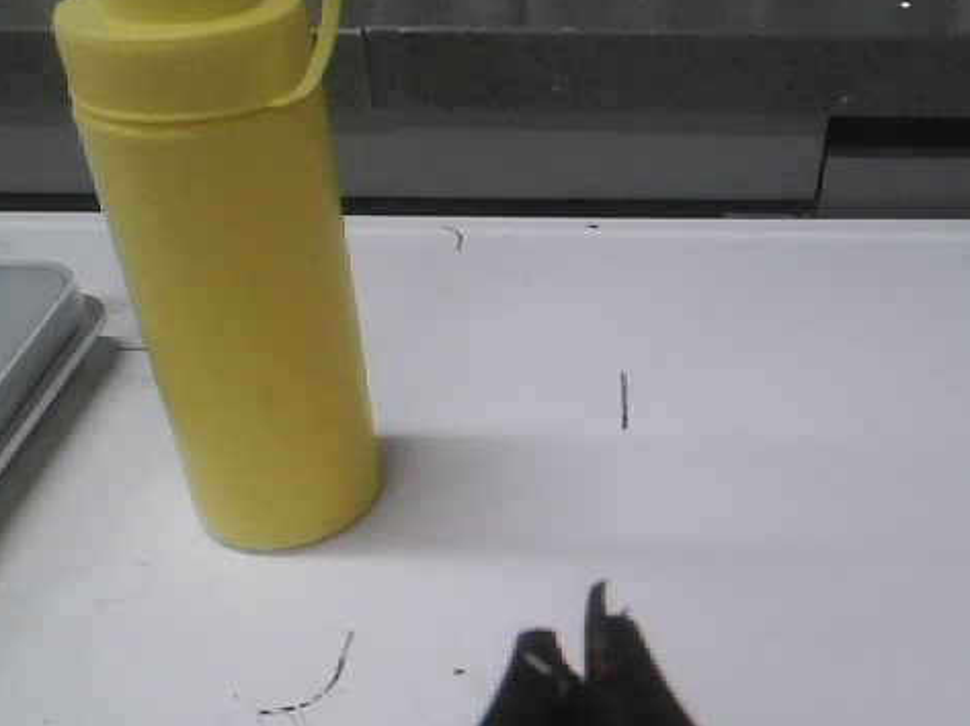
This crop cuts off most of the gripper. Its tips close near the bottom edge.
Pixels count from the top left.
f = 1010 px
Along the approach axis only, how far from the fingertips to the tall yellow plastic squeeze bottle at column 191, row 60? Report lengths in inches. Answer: The tall yellow plastic squeeze bottle at column 191, row 60 is 6.0 inches ahead.
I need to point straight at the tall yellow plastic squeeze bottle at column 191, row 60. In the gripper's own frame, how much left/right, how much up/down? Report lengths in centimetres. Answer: In the tool frame, pointing the fingers straight at the tall yellow plastic squeeze bottle at column 191, row 60 calls for a shift of 9.0 centimetres to the left and 6.8 centimetres up.
